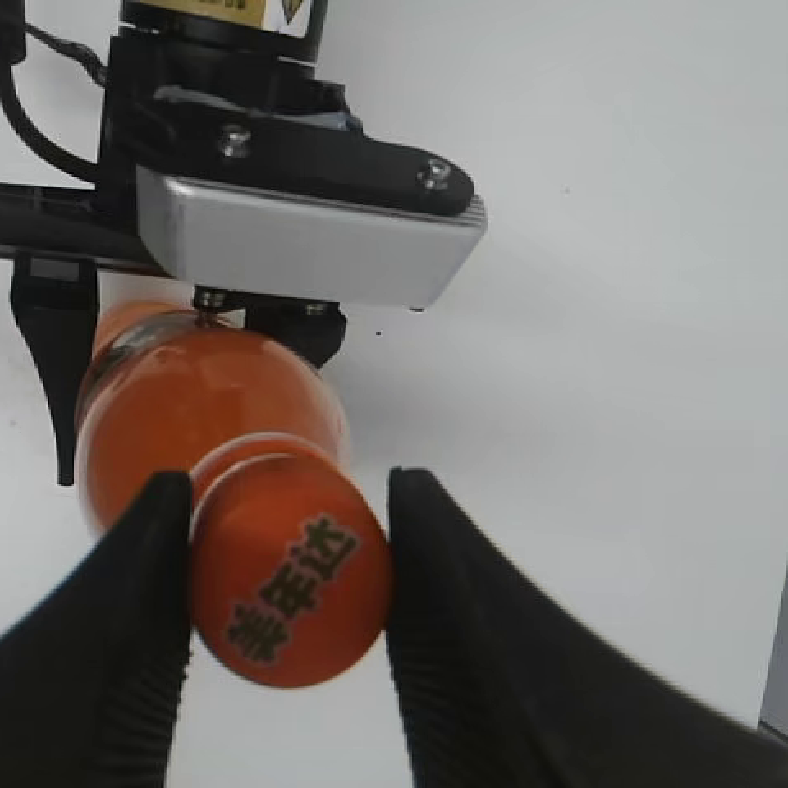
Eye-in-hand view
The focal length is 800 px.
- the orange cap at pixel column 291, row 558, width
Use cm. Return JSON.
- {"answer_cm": 2.7}
